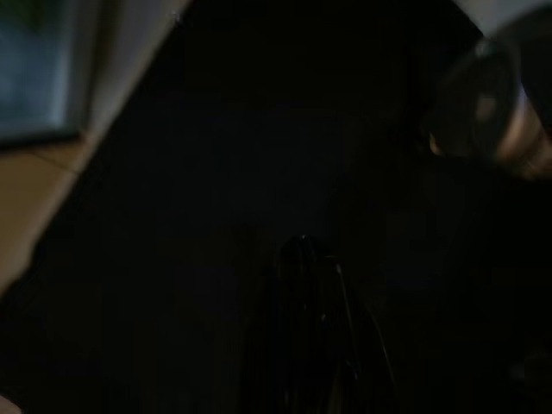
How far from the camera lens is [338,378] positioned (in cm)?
6.6

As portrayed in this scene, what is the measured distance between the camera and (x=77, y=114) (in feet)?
1.858

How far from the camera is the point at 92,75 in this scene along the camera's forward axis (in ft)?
1.874

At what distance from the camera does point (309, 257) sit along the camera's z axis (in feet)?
0.286
